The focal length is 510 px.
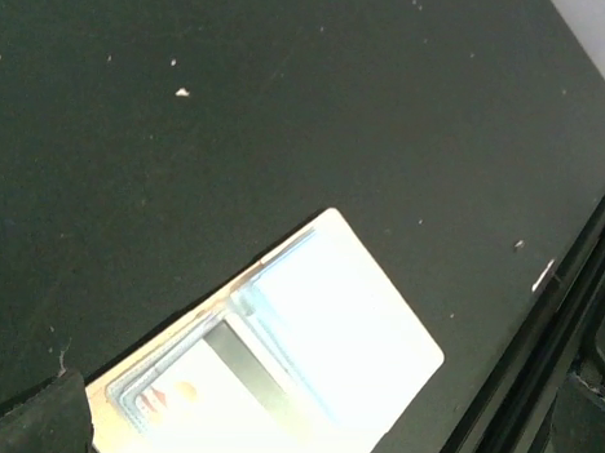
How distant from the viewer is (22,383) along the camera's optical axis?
0.586ft

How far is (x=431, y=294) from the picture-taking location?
29.7cm

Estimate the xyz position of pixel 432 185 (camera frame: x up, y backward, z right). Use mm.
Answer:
(27, -334, 86)

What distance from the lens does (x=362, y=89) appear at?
0.333 metres

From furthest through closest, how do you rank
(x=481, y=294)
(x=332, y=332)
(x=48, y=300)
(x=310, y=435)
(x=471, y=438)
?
(x=481, y=294)
(x=471, y=438)
(x=332, y=332)
(x=310, y=435)
(x=48, y=300)

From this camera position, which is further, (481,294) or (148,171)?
(481,294)

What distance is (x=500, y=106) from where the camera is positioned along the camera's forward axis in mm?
419

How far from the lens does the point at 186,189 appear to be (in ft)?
0.787

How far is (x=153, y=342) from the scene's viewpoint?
20.4 centimetres

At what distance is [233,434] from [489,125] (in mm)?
310

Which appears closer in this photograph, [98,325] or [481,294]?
[98,325]

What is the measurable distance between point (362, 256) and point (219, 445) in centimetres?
12.2

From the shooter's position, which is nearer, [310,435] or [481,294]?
[310,435]

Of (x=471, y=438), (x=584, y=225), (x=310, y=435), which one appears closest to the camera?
(x=310, y=435)

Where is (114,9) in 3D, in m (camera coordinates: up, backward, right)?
(0.108, -0.255, -0.094)

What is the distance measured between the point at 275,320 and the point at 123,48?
0.151 m

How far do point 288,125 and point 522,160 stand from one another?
222mm

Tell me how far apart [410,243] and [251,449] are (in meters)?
0.154

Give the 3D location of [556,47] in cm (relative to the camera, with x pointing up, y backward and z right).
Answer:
(19.0, -52.6, 26.9)

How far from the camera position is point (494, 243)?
0.346 m

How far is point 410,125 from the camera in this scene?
0.345m

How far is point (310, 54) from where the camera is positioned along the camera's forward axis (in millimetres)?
319

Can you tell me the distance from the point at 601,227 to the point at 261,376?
1.229 feet
